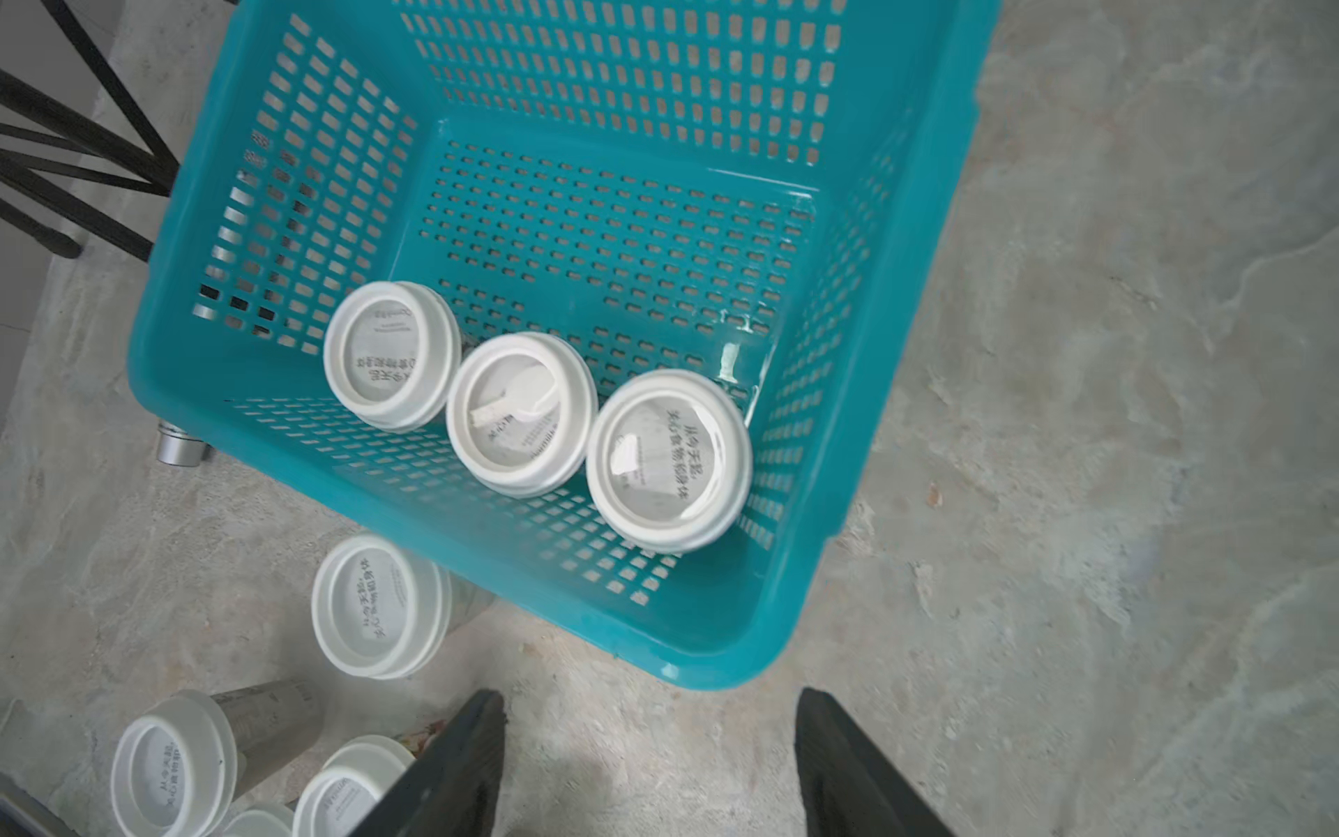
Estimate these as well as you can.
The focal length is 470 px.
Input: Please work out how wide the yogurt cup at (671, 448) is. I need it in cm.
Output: Looks like 6.9 cm.
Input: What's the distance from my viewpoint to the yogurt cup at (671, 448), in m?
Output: It's roughly 0.203 m from the lens.
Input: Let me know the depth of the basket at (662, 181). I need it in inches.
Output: It's roughly 11.6 in from the lens.
